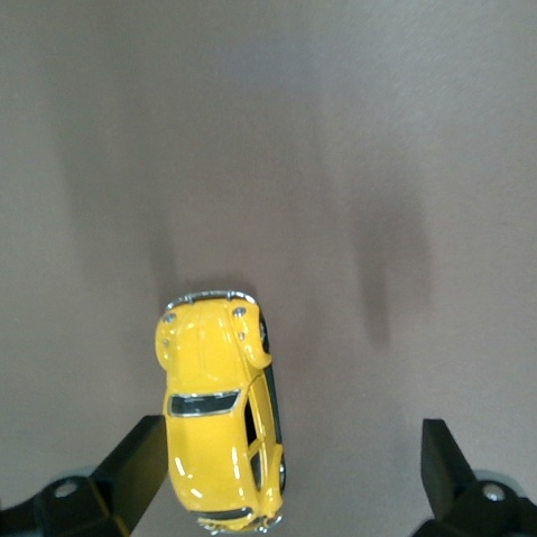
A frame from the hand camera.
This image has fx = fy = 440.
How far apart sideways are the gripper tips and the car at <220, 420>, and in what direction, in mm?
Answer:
It's 30 mm to the left.
